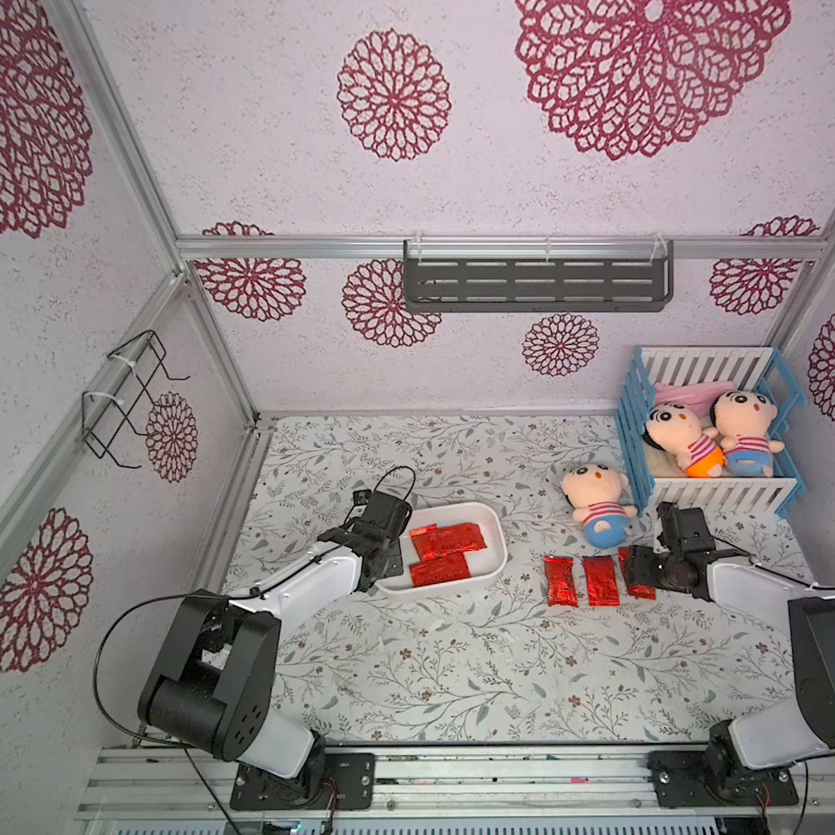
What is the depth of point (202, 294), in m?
1.02
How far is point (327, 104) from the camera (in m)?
0.80
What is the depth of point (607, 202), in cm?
91.3
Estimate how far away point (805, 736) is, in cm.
52.6
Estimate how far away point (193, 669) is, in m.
0.47
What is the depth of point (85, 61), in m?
0.73
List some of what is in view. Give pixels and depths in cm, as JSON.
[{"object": "plush doll orange shorts", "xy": [677, 430], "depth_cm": 103.0}, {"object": "aluminium base rail", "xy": [132, 782], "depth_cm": 76.5}, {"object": "blue white toy crib", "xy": [704, 429], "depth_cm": 105.4}, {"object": "plush doll blue shorts crib", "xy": [743, 419], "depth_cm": 102.0}, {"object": "pink blanket", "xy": [699, 398], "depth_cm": 111.7}]
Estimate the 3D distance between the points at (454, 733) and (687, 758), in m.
0.35
